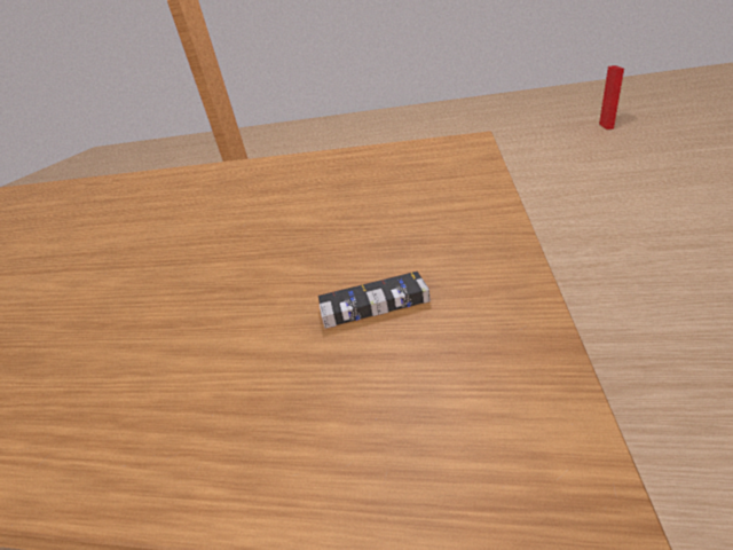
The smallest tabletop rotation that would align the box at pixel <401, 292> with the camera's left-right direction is 12°.
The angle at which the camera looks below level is 33°.
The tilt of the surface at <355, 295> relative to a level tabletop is 0°.
